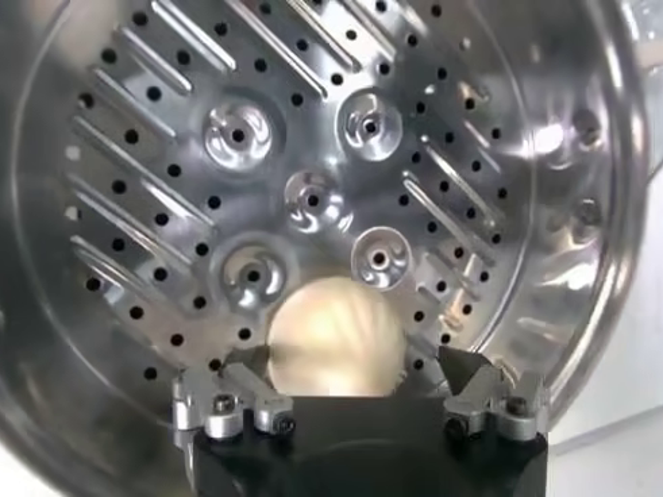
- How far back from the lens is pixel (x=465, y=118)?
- 10.7 inches.
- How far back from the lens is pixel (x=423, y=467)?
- 5.0 inches.
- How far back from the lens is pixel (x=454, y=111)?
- 10.7 inches.
